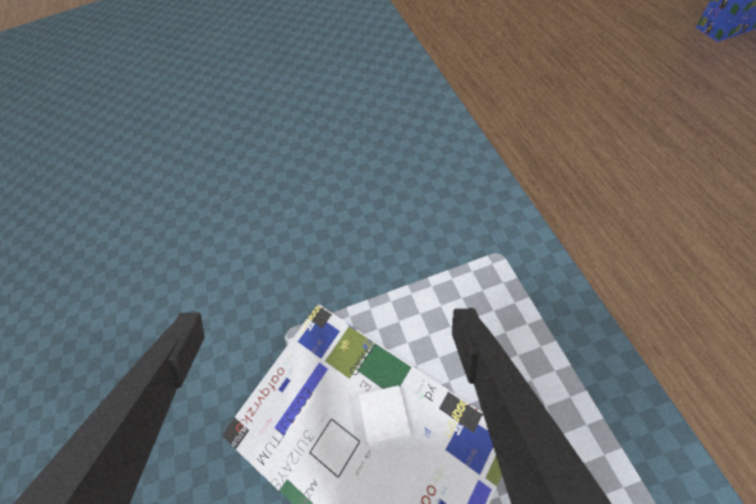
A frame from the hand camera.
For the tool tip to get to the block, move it 1.4 inches right, 5.9 inches down and 3.7 inches forward.
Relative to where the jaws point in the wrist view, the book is 6.9 inches down.
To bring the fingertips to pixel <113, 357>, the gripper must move 8.4 inches left, 6.9 inches down and 7.2 inches forward.
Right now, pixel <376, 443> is 7.4 inches from the gripper tips.
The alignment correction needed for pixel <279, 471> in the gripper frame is 1.7 inches left and 7.7 inches down.
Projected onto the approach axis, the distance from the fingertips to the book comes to 4.0 inches.
